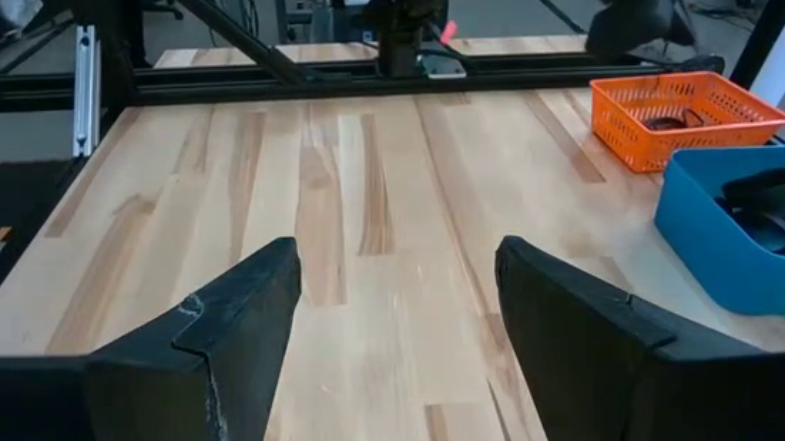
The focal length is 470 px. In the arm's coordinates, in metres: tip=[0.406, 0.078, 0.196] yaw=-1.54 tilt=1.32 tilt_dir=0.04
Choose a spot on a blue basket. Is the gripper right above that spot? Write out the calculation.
Blue basket: at (757, 282)
Going straight down, the gripper lands: below the image
Error right in the image ≈ 0.249 m
Error up in the image ≈ 0.134 m
Image right, in the arm's axes = (cos(yaw), sin(yaw)) = (cos(-1.54), sin(-1.54)) = (0.031, -1.000)
Image up, in the arm's axes = (-sin(yaw), cos(yaw)) = (1.000, 0.031)
Move = error right * image right + error up * image up = 0.249 * (0.031, -1.000) + 0.134 * (1.000, 0.031) = (0.142, -0.245) m
Target = tip + move = (0.406, 0.078) + (0.142, -0.245) = (0.548, -0.167) m
Distance to move = sqrt(0.142^2 + (-0.245)^2) = 0.283 m
Lined up (within 0.02 m)? 0.283 >= 0.02, so no
